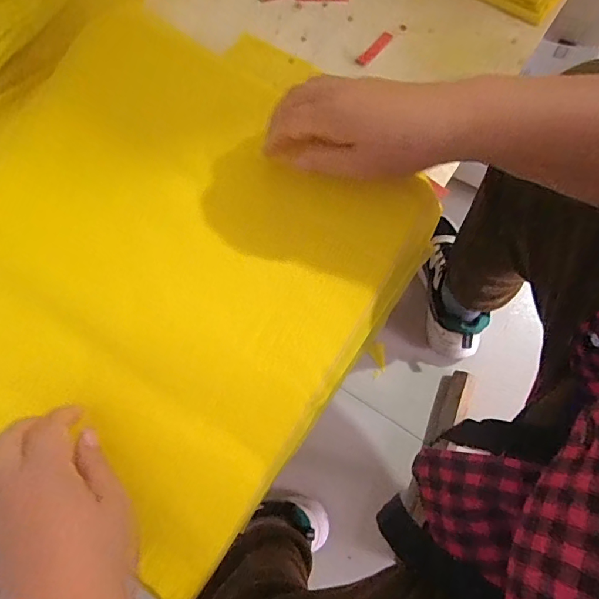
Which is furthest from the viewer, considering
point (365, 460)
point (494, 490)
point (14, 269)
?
point (365, 460)

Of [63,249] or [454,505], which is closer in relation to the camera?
[454,505]

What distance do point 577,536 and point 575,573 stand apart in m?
0.015

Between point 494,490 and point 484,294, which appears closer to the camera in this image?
point 494,490

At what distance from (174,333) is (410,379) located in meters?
0.543

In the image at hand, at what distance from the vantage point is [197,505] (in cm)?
29.0

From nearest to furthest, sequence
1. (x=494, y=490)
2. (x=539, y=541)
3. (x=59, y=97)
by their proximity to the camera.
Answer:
1. (x=539, y=541)
2. (x=494, y=490)
3. (x=59, y=97)

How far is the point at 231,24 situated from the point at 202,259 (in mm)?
268

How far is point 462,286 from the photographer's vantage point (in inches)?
24.64

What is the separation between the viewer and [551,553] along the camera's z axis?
0.672 ft

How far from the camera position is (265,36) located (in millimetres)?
452

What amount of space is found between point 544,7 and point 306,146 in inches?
12.75

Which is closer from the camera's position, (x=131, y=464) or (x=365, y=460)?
(x=131, y=464)

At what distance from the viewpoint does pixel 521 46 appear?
1.503 ft

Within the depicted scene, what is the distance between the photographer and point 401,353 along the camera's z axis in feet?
2.571

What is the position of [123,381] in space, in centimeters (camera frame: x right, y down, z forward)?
(-12.5, 5.9, 31.0)

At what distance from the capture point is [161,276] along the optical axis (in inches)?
13.21

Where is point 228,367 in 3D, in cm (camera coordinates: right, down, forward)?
(-5.1, 4.9, 31.3)

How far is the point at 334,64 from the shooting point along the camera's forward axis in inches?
17.51

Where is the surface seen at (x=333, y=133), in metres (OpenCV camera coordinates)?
(0.021, -0.107, 0.301)

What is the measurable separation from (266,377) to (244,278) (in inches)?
2.99

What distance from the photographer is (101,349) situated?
1.034 ft

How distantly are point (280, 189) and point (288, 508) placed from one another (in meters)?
0.468
